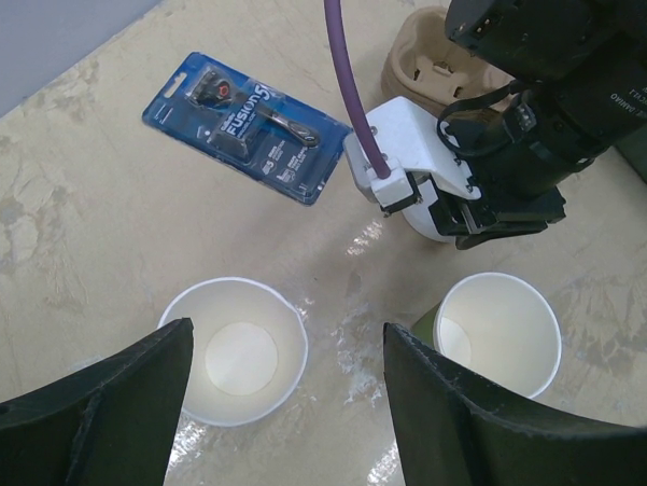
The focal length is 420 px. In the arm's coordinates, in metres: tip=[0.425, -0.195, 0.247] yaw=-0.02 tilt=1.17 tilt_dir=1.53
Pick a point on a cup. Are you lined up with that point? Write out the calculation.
Cup: pixel (251, 338)
Spot straight below the gripper: (283, 375)
Error right in the image ≈ -0.028 m
Error up in the image ≈ 0.028 m
Image right, in the arm's axes = (cos(yaw), sin(yaw)) = (cos(-0.02), sin(-0.02)) = (1.000, -0.020)
Image up, in the arm's axes = (-sin(yaw), cos(yaw)) = (0.020, 1.000)
Move = error right × image right + error up × image up = -0.028 × (1.000, -0.020) + 0.028 × (0.020, 1.000) = (-0.027, 0.029) m
Goal = tip + move = (0.425, -0.195) + (-0.027, 0.029) = (0.398, -0.166) m
Length of the move = √((-0.027)² + 0.029²) = 0.040 m
Lined up (within 0.02 m)? 0.040 ≥ 0.02, so no
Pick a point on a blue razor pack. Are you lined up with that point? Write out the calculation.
Blue razor pack: pixel (210, 107)
Spot straight below the gripper: (283, 375)
Error right in the image ≈ -0.079 m
Error up in the image ≈ 0.265 m
Image right, in the arm's axes = (cos(yaw), sin(yaw)) = (cos(-0.02), sin(-0.02)) = (1.000, -0.020)
Image up, in the arm's axes = (-sin(yaw), cos(yaw)) = (0.020, 1.000)
Move = error right × image right + error up × image up = -0.079 × (1.000, -0.020) + 0.265 × (0.020, 1.000) = (-0.074, 0.267) m
Goal = tip + move = (0.425, -0.195) + (-0.074, 0.267) = (0.351, 0.072) m
Length of the move = √((-0.074)² + 0.267²) = 0.277 m
Lined up (within 0.02 m)? 0.277 ≥ 0.02, so no
